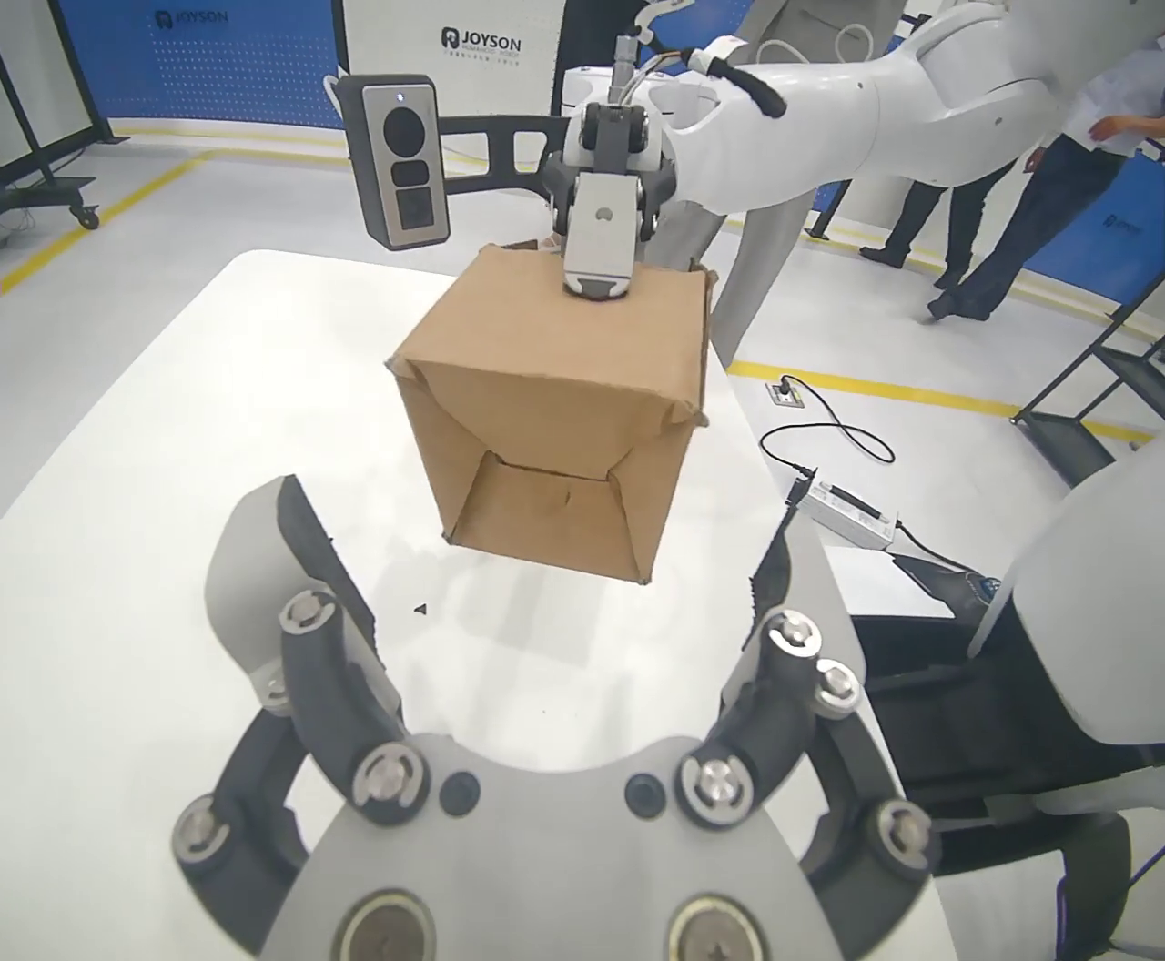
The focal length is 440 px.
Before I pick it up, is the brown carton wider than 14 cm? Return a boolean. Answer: false
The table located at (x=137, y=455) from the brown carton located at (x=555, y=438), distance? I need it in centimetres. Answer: The table and the brown carton are 35.8 cm apart.
